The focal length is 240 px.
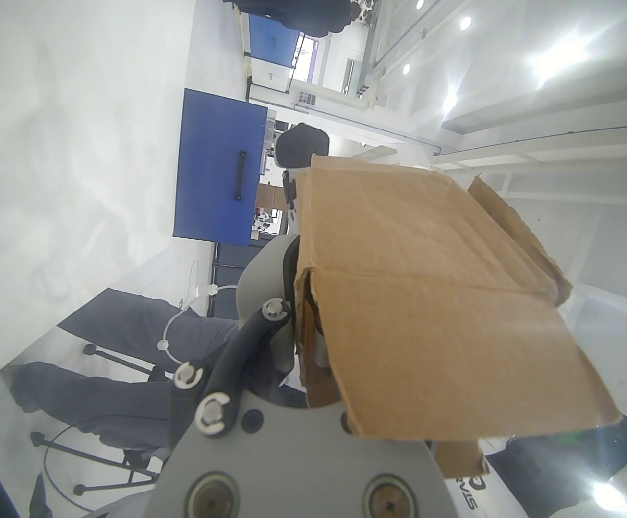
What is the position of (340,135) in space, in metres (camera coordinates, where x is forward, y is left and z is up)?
(6.505, -1.011, 3.452)

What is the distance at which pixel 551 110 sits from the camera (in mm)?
3636

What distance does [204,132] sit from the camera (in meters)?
0.619

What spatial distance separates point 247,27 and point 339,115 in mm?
2948

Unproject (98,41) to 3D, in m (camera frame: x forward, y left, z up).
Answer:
(0.223, 0.222, 0.234)

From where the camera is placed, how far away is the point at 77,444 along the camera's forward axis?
1.062m

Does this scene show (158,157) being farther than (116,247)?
Yes

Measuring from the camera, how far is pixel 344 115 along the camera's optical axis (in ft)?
20.031

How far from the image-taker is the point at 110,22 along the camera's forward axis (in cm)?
23.2

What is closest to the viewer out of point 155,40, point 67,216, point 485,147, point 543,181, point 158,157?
point 67,216

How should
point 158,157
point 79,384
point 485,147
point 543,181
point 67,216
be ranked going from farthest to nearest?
point 485,147, point 543,181, point 79,384, point 158,157, point 67,216

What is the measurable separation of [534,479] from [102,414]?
1028mm

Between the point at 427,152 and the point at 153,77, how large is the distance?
7.234m

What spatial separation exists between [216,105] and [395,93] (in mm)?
7224

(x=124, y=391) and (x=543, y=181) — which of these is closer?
(x=124, y=391)

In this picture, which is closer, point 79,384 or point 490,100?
point 79,384

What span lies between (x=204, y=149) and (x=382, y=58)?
673.5 centimetres

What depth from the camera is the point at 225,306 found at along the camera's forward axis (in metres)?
5.143

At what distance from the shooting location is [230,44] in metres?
3.520

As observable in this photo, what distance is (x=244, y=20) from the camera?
12.349ft

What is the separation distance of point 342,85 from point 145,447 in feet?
24.721

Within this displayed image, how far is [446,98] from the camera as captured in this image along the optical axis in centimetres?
498.6

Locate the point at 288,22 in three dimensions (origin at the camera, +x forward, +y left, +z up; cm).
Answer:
(274.7, 19.8, 293.3)
